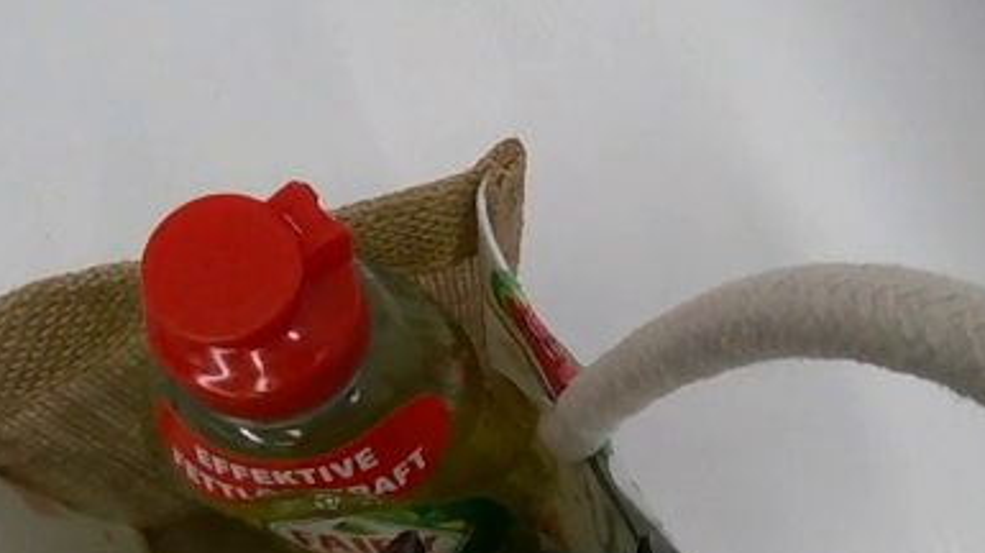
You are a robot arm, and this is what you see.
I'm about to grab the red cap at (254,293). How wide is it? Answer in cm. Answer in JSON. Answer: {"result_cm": 2.9}
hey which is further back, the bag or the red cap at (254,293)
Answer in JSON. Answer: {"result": "bag"}
